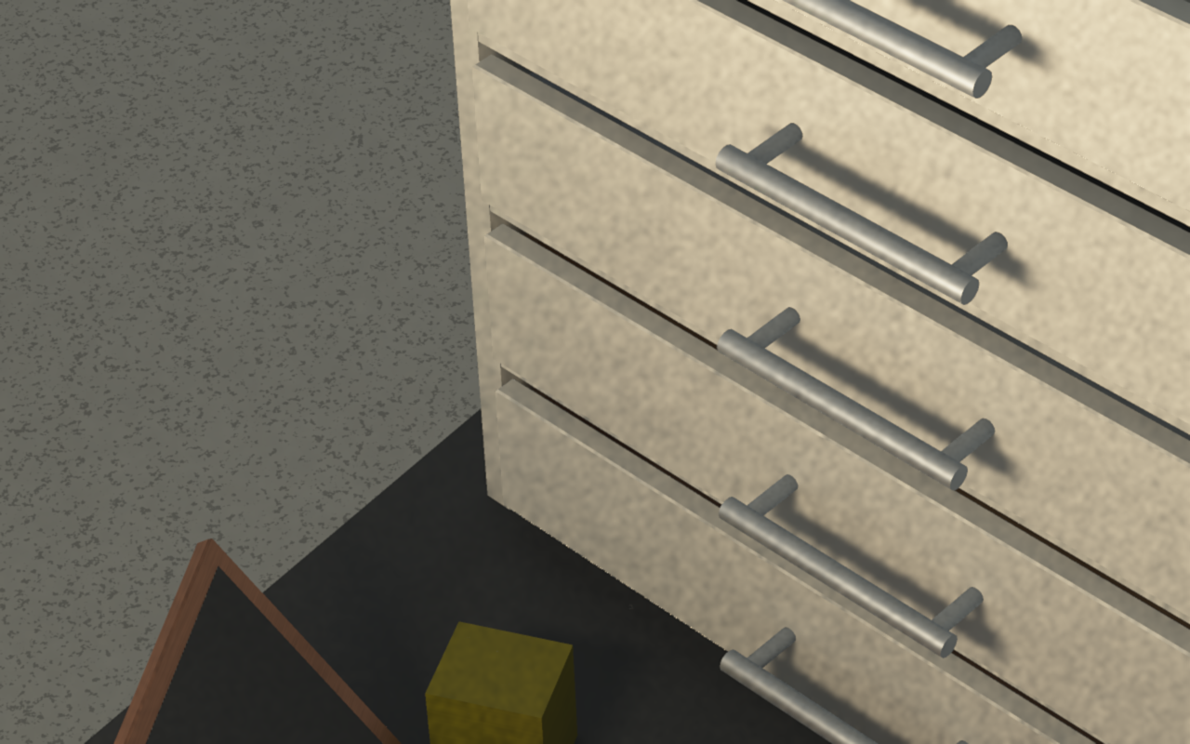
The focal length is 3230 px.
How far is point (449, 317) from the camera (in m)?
3.039
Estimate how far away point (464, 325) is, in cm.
303.0
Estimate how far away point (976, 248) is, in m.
1.199
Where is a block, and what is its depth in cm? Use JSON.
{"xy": [502, 690], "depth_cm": 142.5}
